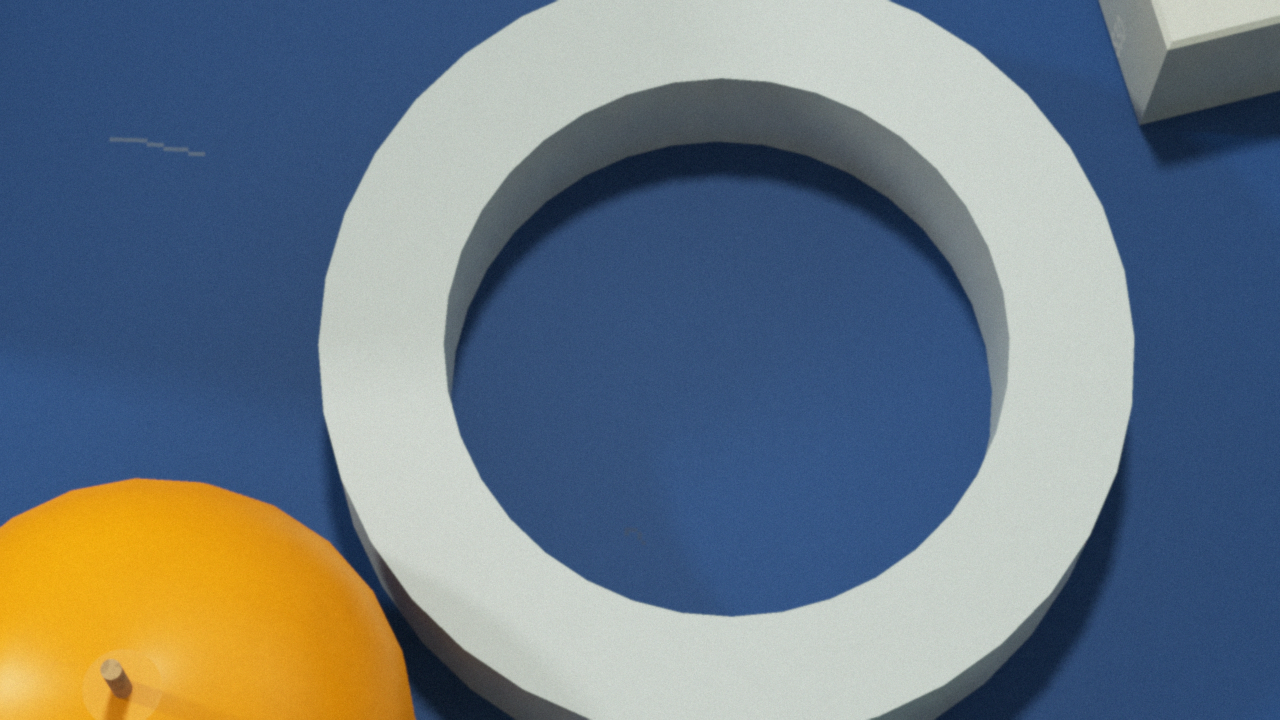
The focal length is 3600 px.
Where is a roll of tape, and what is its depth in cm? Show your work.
Location: (829, 109)
Opposite edges: (320, 360), (1132, 360)
Span in the image = 1132 - 320 = 812 px
Physical span ≈ 10.9 cm
Depth = focal length × physical span / span in the image = 3600 × 10.9 / 812 = 48.3 cm
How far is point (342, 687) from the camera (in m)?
0.440
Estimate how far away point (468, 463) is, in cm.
47.8
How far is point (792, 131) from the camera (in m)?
0.510
